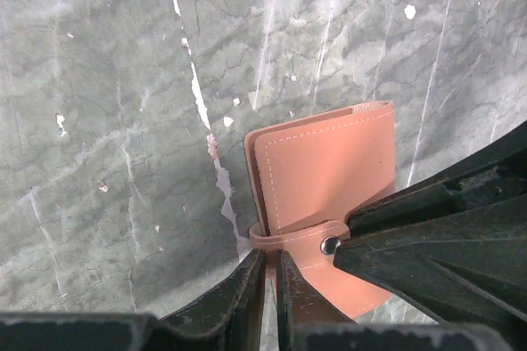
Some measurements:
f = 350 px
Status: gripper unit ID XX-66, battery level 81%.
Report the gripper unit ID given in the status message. The gripper unit ID is XX-66.
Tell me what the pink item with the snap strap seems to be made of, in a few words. Leather or imitation leather
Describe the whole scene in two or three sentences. A salmon-pink wallet-like item with stitched edges and a snap strap lies on a grey, marble-patterned surface with pale veins and worn spots. Black gripper fingers reach in from the right and bottom of the view, close to the item's strap.
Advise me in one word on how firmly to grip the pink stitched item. Gently
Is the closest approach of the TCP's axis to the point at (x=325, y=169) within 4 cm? yes
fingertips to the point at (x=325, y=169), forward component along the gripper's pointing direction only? about 3.0 cm
